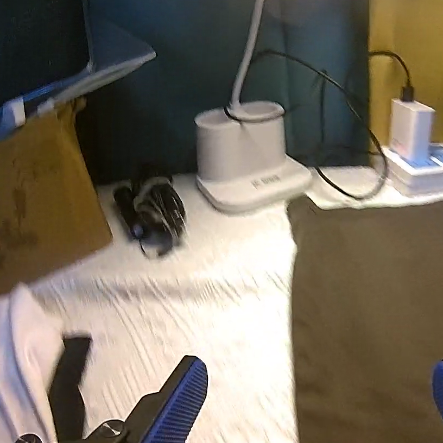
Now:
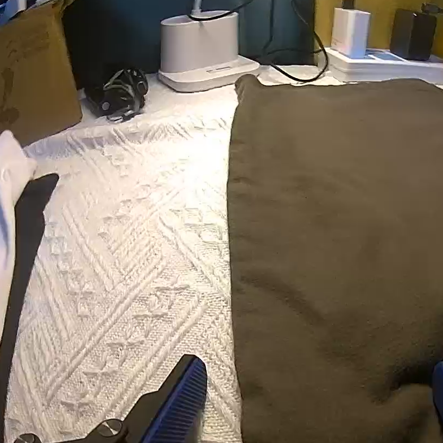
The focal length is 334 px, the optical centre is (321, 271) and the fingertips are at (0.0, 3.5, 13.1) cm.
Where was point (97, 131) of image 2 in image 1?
[130, 279]
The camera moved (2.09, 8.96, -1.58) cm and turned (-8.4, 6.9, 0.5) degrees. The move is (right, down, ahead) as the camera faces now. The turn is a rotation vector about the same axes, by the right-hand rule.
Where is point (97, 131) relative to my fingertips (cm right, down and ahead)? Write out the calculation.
Same point in image 1: (130, 279)
Lens distortion: too large to triangulate
Estimated depth ≈ 20.6 cm
Right of the camera ≈ -18.0 cm
Down from the camera ≈ -11.3 cm
From the fingertips = (right, down, depth) - fingertips = (-18.0, -11.3, 20.6) - (0.0, 3.5, 13.1) = (-18.0, -14.8, 7.5) cm
Between the fingers? no
